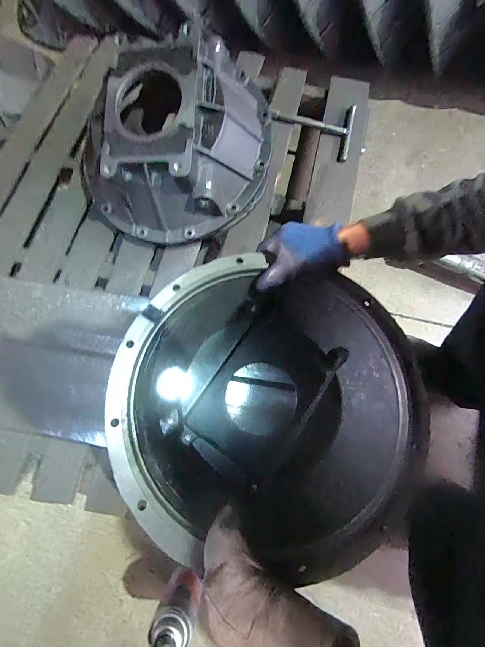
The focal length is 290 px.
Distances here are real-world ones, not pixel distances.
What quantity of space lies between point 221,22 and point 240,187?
0.576 m

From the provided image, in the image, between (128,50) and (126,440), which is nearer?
(126,440)

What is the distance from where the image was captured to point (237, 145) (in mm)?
530

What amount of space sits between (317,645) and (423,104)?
1.132m

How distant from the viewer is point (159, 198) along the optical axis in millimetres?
528

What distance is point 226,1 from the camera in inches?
29.13

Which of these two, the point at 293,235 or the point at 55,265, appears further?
the point at 55,265

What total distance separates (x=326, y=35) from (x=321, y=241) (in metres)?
0.722

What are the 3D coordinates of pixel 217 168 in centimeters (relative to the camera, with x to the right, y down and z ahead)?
(-4.5, -27.7, 52.0)

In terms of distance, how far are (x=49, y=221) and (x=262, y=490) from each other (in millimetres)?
723

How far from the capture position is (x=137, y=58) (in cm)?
49.5

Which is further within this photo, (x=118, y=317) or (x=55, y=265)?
(x=55, y=265)

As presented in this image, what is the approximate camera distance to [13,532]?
543mm

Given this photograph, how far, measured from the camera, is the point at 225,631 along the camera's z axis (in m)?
0.270

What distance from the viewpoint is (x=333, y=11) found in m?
0.676

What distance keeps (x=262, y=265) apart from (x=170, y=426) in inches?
10.44

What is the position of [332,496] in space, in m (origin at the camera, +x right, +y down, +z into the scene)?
(0.123, 0.235, 0.395)

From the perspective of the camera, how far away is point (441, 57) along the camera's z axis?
30.02 inches

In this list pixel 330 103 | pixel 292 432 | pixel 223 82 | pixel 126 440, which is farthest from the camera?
pixel 330 103

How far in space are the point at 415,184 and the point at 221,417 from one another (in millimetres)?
769

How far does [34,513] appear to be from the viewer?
0.549 m

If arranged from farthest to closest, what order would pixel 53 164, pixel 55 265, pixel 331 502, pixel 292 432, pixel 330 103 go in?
pixel 330 103
pixel 53 164
pixel 55 265
pixel 292 432
pixel 331 502

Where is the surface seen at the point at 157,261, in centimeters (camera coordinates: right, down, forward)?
(-17.6, -12.9, 60.6)
